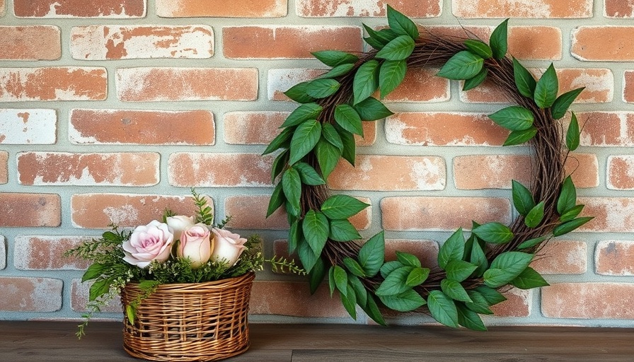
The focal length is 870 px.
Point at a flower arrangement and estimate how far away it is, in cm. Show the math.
Location: (169, 257)
Edge pixels: (84, 273), (292, 261)
Span in the image = √((292 - 84)² + (273 - 261)²) = 208 px
Actual span ≈ 27.0 cm
Depth = focal length × actual span / span in the image = 870 × 27.0 / 208 = 112.9 cm
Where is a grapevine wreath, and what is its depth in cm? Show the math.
Location: (456, 254)
Edge pixels: (264, 153), (575, 192)
Span in the image = √((575 - 264)² + (192 - 153)²) = 313 px
Actual span ≈ 43.9 cm
Depth = focal length × actual span / span in the image = 870 × 43.9 / 313 = 122.0 cm
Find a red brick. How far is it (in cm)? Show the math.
Location: (566, 83)
Edge pixels: (460, 95), (613, 81)
Span in the image = √((613 - 460)² + (95 - 81)²) = 154 px
Actual span ≈ 22.4 cm
Depth = focal length × actual span / span in the image = 870 × 22.4 / 154 = 126.5 cm
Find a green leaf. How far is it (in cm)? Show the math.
Location: (291, 191)
Edge pixels: (290, 167), (294, 215)
Span in the image = √((294 - 290)² + (215 - 167)²) = 48 px
Actual span ≈ 6.7 cm
Depth = focal length × actual span / span in the image = 870 × 6.7 / 48 = 121.4 cm
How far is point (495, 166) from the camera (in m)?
1.280
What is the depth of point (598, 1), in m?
1.272
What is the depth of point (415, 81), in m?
1.279
